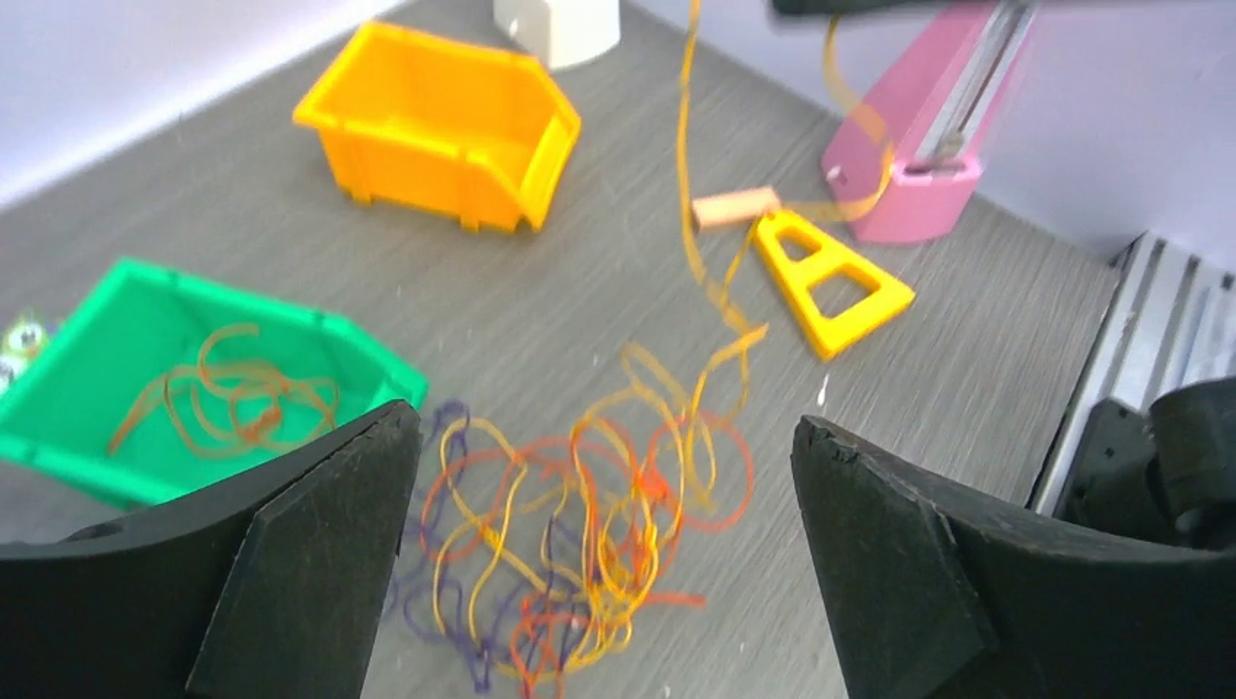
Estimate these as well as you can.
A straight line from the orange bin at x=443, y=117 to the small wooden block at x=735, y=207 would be 26.2 centimetres long.
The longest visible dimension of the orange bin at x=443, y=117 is 19.0 centimetres.
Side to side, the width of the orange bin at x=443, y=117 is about 13.1 centimetres.
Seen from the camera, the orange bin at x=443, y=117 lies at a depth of 54.2 centimetres.
